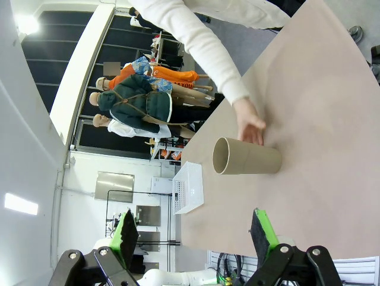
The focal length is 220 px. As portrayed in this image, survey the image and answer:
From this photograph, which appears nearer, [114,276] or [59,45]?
[114,276]

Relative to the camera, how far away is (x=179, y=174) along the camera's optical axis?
120.7 cm

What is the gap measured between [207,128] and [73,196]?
375.9cm

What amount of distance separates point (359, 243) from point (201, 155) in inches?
33.11

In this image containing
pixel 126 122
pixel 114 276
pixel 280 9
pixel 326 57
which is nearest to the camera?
pixel 114 276

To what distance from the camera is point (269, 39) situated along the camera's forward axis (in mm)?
1906

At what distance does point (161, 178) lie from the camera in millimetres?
4344

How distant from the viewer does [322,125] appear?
1.273 feet

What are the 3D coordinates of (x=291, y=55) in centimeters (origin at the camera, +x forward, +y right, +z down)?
(48.6, 26.6, -24.9)

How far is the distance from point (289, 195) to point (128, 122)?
1902 mm

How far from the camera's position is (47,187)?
294.3 centimetres

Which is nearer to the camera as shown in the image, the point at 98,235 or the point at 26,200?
the point at 26,200

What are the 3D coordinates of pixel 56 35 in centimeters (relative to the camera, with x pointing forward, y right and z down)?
(414.5, -343.8, -291.8)

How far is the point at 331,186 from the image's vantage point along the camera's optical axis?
35.1cm

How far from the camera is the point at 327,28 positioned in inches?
14.25

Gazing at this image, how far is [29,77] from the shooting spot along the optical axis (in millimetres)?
1872

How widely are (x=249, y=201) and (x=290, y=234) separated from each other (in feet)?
0.645
